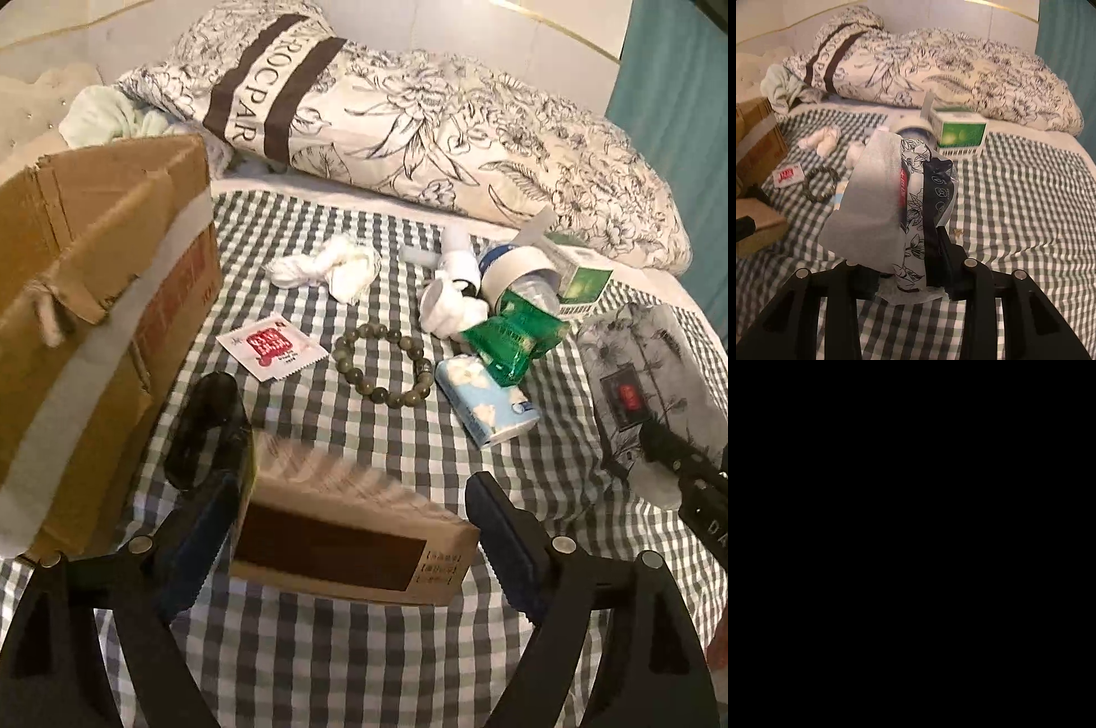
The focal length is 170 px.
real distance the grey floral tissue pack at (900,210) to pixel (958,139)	213 mm
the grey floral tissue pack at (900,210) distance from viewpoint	95 mm
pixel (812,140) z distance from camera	288 mm
